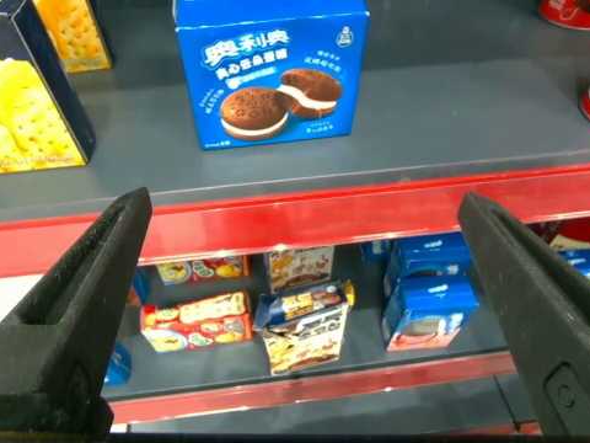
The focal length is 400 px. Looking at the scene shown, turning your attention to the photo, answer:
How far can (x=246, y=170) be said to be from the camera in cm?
27.0

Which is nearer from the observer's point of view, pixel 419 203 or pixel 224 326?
pixel 419 203

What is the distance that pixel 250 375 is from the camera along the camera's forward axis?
22.89 inches

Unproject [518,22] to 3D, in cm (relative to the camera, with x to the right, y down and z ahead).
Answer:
(21.7, -19.4, 40.5)

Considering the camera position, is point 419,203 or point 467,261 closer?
point 419,203

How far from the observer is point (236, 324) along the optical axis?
0.567 meters

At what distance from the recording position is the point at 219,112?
25.9 cm

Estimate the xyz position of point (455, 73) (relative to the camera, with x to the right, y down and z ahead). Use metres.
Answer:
(0.135, -0.125, 0.348)

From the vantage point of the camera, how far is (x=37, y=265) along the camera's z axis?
25.6 centimetres

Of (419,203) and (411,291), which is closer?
(419,203)

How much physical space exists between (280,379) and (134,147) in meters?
0.424

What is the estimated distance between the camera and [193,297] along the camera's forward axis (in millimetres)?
646

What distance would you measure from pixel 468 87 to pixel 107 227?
0.319 meters

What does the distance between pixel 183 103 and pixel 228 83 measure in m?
0.083

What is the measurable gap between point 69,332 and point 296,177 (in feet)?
0.670

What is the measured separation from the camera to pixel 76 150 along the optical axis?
0.849 feet

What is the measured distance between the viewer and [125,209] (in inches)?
4.29
